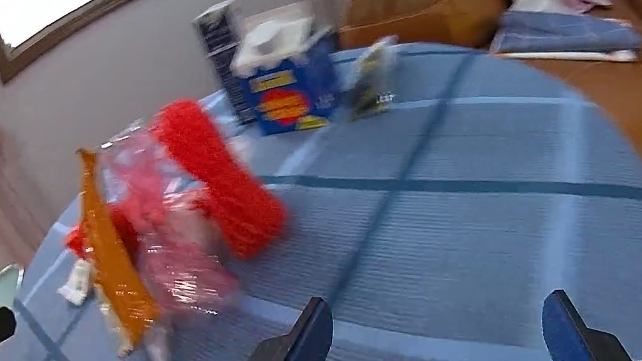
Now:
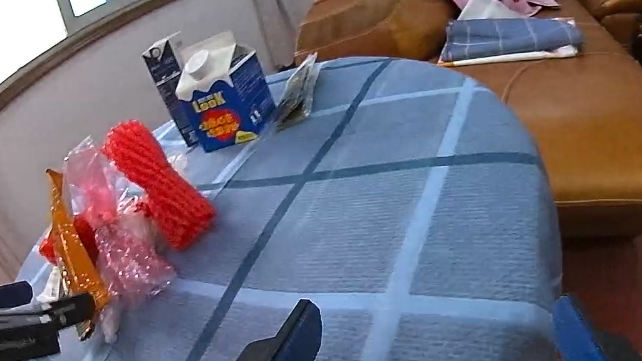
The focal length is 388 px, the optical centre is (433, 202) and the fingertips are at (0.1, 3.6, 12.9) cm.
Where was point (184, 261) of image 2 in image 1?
[254, 275]
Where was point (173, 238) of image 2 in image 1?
[238, 246]
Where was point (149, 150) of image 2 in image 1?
[208, 138]
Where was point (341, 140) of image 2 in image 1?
[435, 143]
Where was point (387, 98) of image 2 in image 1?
[482, 100]
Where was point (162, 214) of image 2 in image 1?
[225, 216]
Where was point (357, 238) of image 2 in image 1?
[480, 273]
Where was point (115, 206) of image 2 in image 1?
[164, 202]
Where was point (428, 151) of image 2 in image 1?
[548, 174]
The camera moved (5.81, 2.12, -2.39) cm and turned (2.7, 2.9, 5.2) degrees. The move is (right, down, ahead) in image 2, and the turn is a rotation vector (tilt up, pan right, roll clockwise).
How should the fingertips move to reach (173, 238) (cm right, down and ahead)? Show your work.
Match in image 1: (238, 246)
Lens distortion: large, but it has little effect on this depth
Without the rotation = (238, 246) rotated by (-2.7, -2.9, -5.2) degrees = (217, 285)
Disparity in y = 285 - 238 = 47 px
Pixels from centre = 285 - 202 = 83 px
Depth = (focal length × move down - pixels from centre × move ahead) / disparity = (388 × 2.12 - 83 × (-2.39)) / 47 = (822.56 - (-198.37)) / 47 = 1020.93 / 47 = 21.7 cm
Right of the camera ≈ -17.5 cm
Down from the camera ≈ 2.4 cm
From the fingertips = (right, down, depth) - fingertips = (-17.5, 2.4, 21.7) - (0.1, 3.6, 12.9) = (-17.6, -1.2, 8.8) cm
Would the fingertips close on that exact spot? no
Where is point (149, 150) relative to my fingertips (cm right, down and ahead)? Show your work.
Match in image 1: (208, 138)
Lens distortion: too large to triangulate
Estimated depth ≈ 22.7 cm
Right of the camera ≈ -20.9 cm
Down from the camera ≈ -3.8 cm
From the fingertips = (right, down, depth) - fingertips = (-20.9, -3.8, 22.7) - (0.1, 3.6, 12.9) = (-21.0, -7.4, 9.8) cm
Would the fingertips close on that exact spot? no
